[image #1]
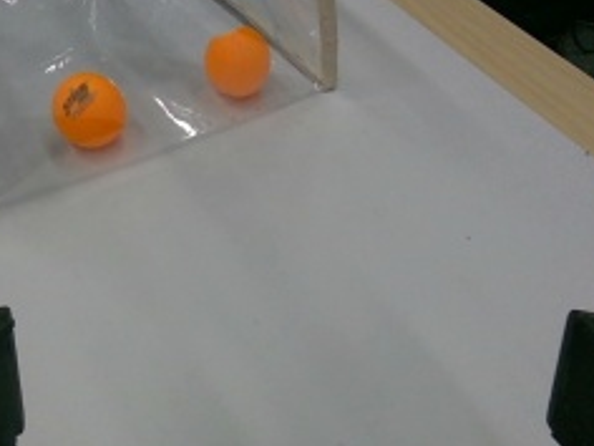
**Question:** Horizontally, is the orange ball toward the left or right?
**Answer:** left

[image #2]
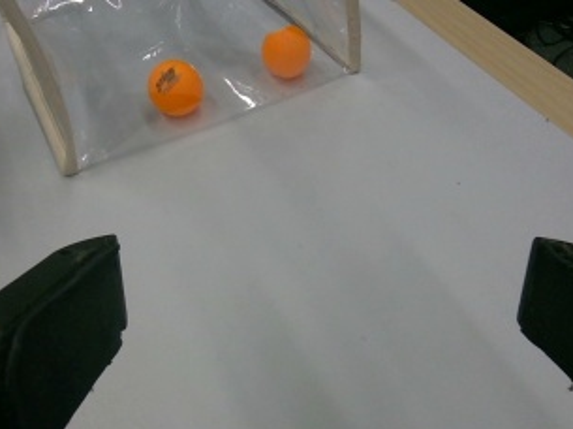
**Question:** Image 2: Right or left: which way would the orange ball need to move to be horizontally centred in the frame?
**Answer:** right

